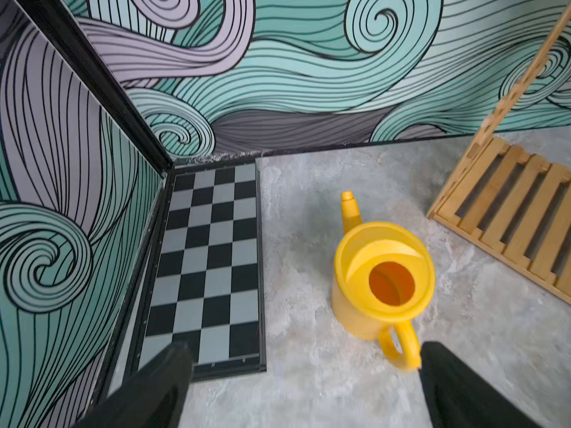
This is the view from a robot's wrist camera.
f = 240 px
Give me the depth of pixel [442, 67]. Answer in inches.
~15.1 inches

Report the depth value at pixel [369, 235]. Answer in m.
~0.237 metres

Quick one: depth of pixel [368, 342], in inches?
~11.6 inches

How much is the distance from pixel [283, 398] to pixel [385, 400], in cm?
~11.9 centimetres

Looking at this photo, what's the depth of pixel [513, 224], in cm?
~33.4 centimetres

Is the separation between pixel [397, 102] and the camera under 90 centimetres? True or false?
True

